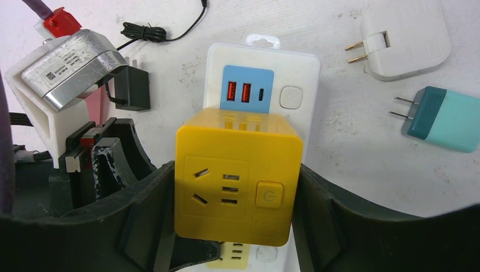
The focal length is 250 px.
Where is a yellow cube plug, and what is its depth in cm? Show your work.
Position in the image: (240, 147)
Edges: (175, 170), (296, 182)
Size in pixels = sqrt((296 - 175)^2 + (182 - 170)^2) = 122 px
True size ≈ 5.6 cm
Depth = focal length * true size / size in pixels = 250 * 5.6 / 122 = 11.5 cm
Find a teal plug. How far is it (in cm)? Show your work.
Position in the image: (442, 122)
Edges: (430, 143), (445, 89)
Size in pixels = sqrt((445 - 430)^2 + (143 - 89)^2) = 56 px
True size ≈ 4.1 cm
Depth = focal length * true size / size in pixels = 250 * 4.1 / 56 = 18.3 cm
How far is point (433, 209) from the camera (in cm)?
20.5
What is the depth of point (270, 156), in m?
0.107
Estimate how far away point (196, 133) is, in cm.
10.8
